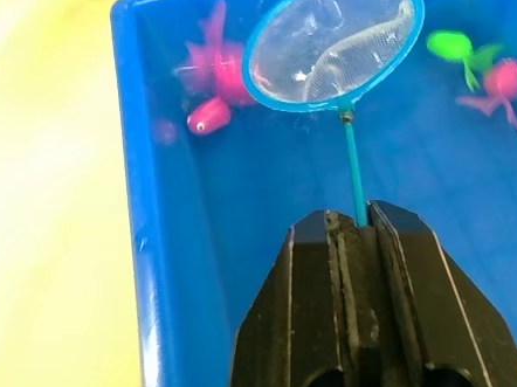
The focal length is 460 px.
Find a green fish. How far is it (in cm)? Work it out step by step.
Location: (453, 46)
Edge pixels: (431, 34), (488, 69)
Apparent span = sqrt((488 - 431)^2 + (69 - 34)^2) = 67 px
Real span: about 3.3 cm
Distance from the camera = focal length * real span / apparent span = 460 * 3.3 / 67 = 22.7 cm
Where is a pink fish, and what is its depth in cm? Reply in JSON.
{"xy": [504, 80], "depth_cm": 21.3}
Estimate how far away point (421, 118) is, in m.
0.219
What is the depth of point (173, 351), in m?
0.120
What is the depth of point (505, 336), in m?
0.061
